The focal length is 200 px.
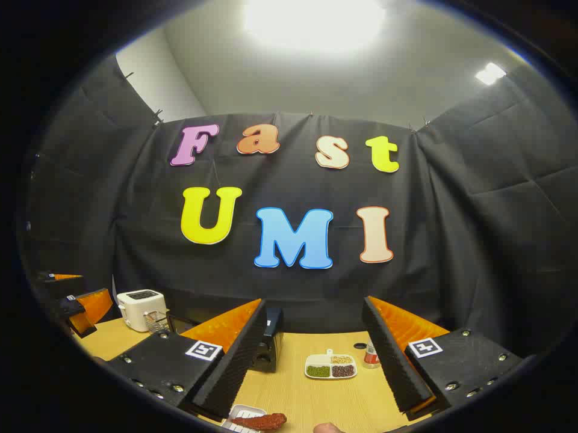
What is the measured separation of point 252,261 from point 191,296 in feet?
1.262

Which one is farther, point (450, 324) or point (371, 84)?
point (371, 84)

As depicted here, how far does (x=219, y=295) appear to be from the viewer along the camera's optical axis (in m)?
0.770

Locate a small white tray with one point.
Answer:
[238,412]

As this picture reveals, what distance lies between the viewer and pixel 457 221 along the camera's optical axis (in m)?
0.640

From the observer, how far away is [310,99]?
170.0cm

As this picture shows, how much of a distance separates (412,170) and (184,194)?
1226 mm

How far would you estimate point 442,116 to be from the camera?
740mm

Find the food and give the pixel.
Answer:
(262,421)

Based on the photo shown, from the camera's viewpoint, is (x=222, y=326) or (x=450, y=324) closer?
(x=222, y=326)

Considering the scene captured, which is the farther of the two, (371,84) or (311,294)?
(371,84)

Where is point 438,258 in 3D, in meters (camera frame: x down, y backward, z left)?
(0.229, -0.704, -0.713)

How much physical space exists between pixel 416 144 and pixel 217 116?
4.152 ft

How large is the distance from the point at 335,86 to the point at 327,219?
1667 mm

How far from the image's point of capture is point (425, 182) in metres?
0.826

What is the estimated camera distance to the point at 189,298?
2.528ft

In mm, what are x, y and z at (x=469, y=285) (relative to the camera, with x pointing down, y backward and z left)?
(340, -500, -767)

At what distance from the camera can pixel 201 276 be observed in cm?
79.8

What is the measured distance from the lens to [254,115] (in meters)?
1.006
